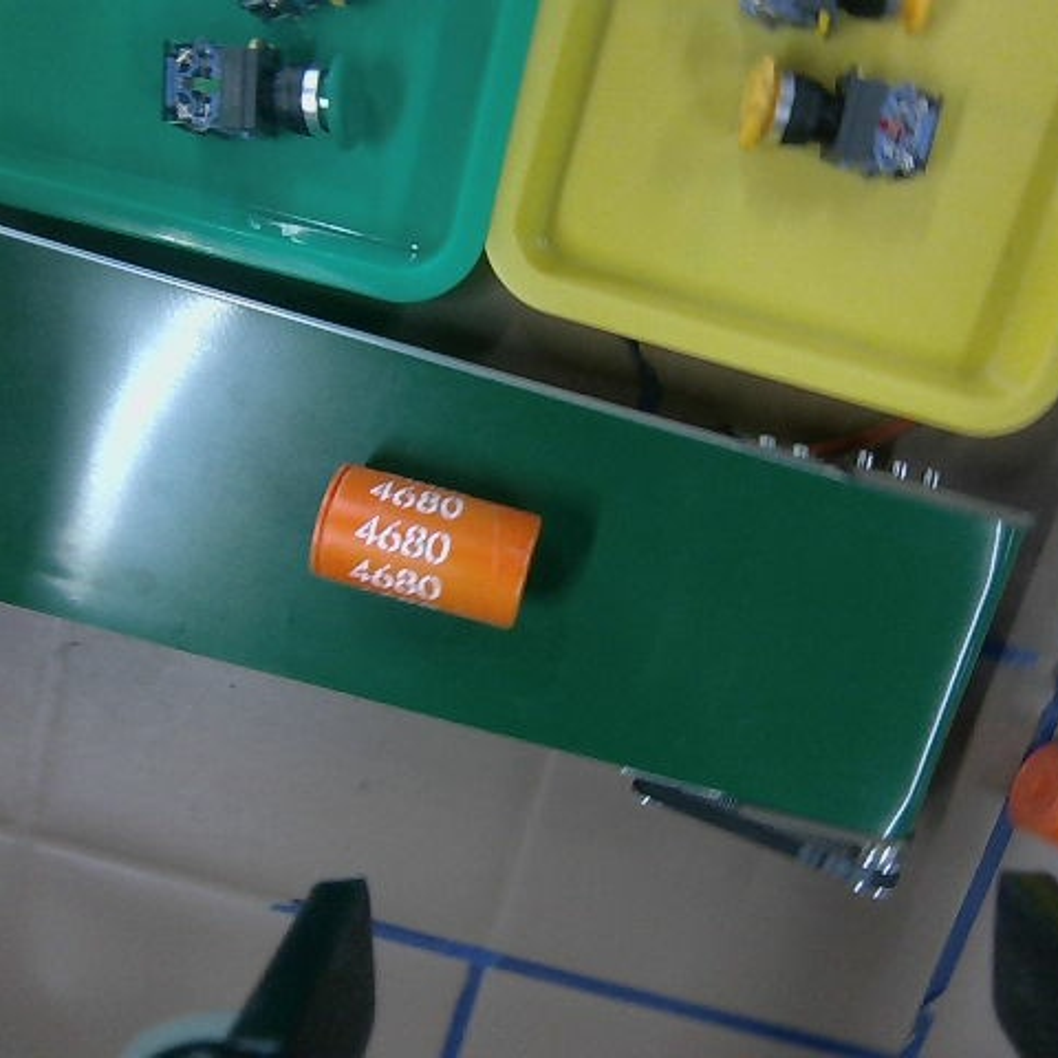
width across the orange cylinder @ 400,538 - 0.046 m
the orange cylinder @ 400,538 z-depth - 0.389 m
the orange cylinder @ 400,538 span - 0.083 m
